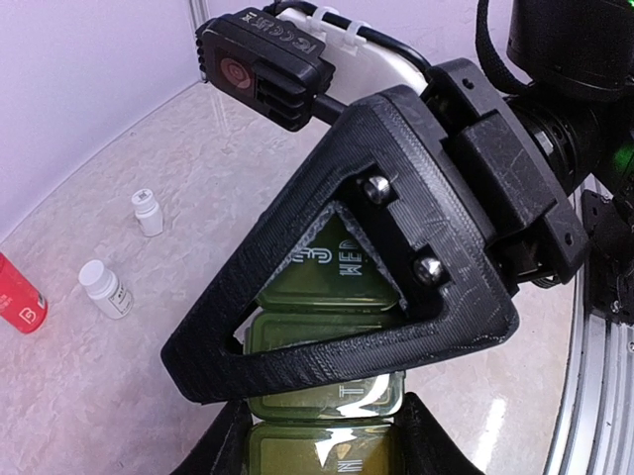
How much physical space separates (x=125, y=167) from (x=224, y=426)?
0.50 meters

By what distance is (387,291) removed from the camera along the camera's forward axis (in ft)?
0.30

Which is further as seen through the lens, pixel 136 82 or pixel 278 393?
pixel 136 82

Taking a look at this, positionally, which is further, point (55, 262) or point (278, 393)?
point (55, 262)

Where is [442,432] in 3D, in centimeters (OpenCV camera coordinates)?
(2.9, 4.5, 6.9)

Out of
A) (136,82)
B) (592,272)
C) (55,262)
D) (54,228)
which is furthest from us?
(136,82)

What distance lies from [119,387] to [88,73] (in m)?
0.50

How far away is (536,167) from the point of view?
0.232 ft

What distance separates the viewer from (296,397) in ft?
0.26

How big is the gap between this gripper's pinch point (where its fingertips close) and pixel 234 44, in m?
0.12

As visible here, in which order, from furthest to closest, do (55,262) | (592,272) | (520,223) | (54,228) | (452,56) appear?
(452,56) → (54,228) → (55,262) → (592,272) → (520,223)

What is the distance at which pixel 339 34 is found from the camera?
10.9 cm

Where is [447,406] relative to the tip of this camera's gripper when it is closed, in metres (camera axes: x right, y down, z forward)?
(0.099, 0.080, 0.144)

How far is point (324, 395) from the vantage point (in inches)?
3.15

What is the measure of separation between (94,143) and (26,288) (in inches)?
13.75

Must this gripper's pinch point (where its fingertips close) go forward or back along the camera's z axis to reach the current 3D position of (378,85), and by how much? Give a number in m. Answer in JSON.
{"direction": "forward", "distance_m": 0.019}

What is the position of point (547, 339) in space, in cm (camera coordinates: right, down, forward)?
(20.9, 9.3, 26.3)

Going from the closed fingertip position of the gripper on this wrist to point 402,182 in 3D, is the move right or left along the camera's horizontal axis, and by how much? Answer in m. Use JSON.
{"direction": "right", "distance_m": 0.017}

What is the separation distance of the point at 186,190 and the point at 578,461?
0.50 m

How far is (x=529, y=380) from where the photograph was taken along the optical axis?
0.24 metres

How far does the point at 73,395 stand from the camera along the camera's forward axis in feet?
0.81

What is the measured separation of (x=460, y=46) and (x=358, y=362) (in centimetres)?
53.1

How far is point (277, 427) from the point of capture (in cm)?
7.7

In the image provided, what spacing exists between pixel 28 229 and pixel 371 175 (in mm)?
549

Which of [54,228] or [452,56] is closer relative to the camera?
[54,228]

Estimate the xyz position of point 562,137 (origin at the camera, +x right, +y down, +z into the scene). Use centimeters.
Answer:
(9.4, -3.9, 10.8)

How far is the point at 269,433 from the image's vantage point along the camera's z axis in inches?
2.98
